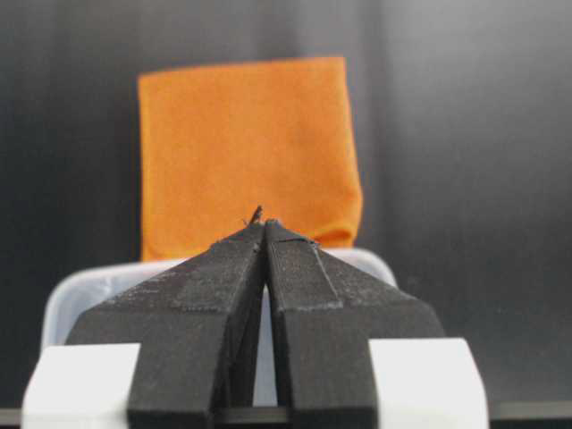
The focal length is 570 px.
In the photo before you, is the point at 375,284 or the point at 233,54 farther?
the point at 233,54

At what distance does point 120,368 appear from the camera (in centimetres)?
8.1

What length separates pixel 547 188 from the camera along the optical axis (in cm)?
39.8

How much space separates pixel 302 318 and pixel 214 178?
0.311 meters

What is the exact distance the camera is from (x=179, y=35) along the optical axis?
1.462ft

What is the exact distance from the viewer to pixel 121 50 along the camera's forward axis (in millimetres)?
445

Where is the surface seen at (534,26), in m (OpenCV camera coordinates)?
(0.197, -0.141, 0.432)

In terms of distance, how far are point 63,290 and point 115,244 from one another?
73mm

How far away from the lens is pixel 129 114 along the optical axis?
0.429m

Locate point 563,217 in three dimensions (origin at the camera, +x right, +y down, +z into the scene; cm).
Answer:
(19.9, 0.5, 39.2)

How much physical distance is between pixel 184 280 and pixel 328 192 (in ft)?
0.950

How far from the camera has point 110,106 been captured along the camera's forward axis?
0.432 m

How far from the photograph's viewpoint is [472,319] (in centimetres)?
37.7

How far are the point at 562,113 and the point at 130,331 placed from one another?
1.334 feet

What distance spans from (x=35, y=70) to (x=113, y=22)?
7.2 cm

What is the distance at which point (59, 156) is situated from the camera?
16.64 inches

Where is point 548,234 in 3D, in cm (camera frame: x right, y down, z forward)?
(18.7, 1.6, 39.0)

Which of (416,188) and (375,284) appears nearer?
(375,284)

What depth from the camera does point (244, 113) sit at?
412mm
